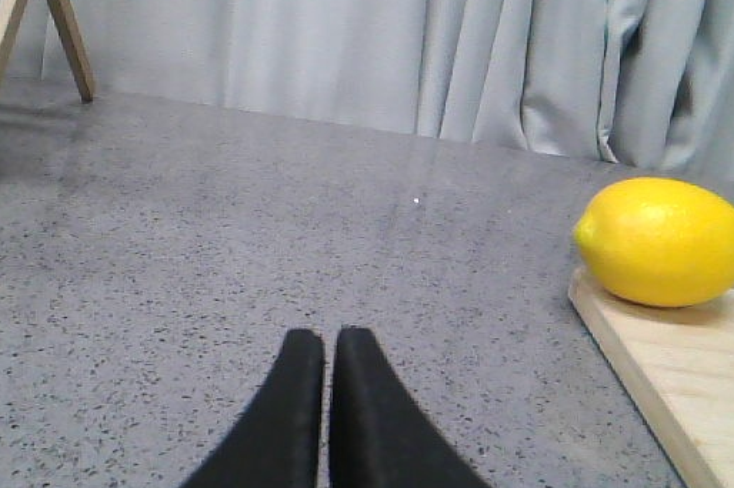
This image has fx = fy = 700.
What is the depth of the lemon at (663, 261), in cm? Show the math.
Actual size ≈ 6.4 cm
Endpoints: (663, 179), (663, 307)
Apparent size = 307 − 179 = 128 px
Distance = focal length × actual size ÷ apparent size = 700 × 6.4 ÷ 128 = 35.0 cm
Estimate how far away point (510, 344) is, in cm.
34.4
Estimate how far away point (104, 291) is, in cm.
33.9
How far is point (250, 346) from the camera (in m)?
0.312
